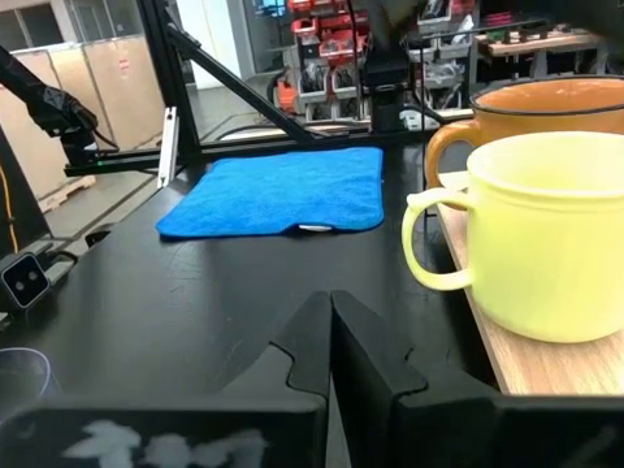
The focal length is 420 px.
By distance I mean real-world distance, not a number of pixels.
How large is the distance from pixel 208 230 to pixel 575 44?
2.314 m

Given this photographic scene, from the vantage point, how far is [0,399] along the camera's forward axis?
216mm

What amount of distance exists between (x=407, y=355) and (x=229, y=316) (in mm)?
293

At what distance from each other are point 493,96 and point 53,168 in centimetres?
356.2

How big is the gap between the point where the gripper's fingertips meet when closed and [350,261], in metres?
0.290

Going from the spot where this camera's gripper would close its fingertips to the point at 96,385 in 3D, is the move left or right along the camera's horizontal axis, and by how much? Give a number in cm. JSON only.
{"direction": "left", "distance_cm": 16.0}

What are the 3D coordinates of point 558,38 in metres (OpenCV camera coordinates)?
(1.210, -0.965, 2.140)

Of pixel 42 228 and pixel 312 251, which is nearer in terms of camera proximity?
pixel 312 251

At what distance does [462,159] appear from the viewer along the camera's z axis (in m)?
0.589

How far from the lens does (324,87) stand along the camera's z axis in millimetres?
2296

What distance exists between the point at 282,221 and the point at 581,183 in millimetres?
308

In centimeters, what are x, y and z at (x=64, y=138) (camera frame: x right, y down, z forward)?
(-47.9, -18.5, 77.9)

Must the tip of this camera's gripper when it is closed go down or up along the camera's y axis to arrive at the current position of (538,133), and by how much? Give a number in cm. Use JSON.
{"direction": "up", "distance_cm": 8.2}

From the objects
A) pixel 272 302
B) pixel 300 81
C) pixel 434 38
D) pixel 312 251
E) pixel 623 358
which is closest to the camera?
pixel 623 358

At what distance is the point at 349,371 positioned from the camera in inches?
3.24

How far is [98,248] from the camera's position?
1.599ft

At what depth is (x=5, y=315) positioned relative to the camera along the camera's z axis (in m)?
0.400

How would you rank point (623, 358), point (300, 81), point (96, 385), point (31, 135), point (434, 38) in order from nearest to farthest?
1. point (623, 358)
2. point (96, 385)
3. point (434, 38)
4. point (300, 81)
5. point (31, 135)

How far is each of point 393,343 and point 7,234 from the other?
2.971 meters

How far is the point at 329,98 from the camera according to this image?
228.6 centimetres

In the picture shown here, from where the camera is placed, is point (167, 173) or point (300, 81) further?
point (300, 81)

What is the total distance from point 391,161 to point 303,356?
0.575 meters

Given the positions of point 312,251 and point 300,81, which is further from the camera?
point 300,81

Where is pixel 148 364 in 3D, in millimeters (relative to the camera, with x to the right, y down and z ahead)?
(-123, 98, 306)

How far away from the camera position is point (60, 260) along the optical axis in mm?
460

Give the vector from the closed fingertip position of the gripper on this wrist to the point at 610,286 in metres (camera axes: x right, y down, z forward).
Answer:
(0.132, 0.005, 0.089)

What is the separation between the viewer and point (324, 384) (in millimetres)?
61
